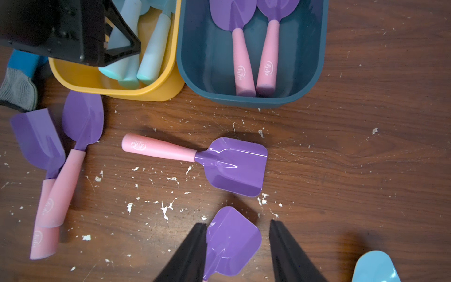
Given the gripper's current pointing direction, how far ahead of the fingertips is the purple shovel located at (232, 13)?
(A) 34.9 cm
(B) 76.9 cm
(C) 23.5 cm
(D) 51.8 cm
(C)
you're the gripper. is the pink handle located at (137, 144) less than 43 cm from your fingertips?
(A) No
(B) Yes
(B)
